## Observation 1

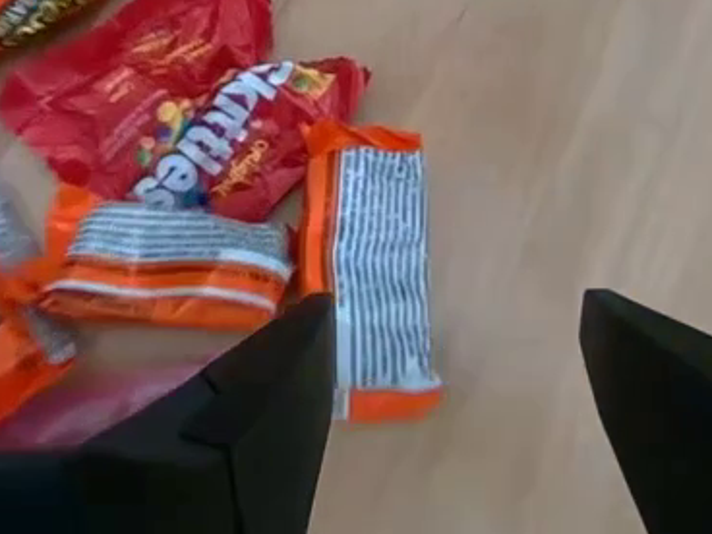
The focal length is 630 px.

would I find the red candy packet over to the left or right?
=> left
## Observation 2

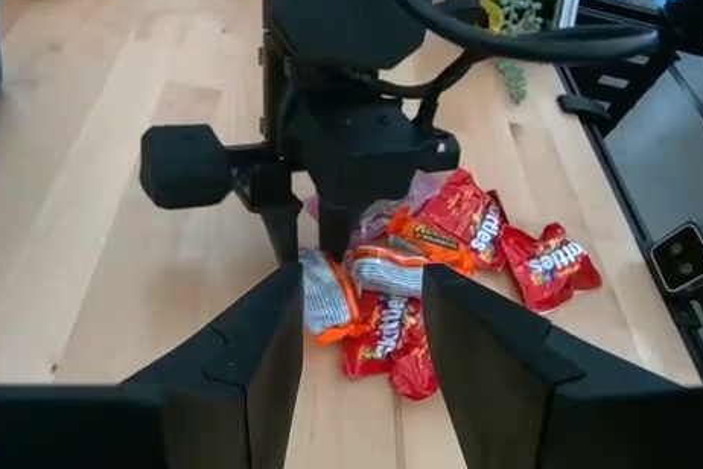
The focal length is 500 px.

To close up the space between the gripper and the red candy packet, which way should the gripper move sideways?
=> right
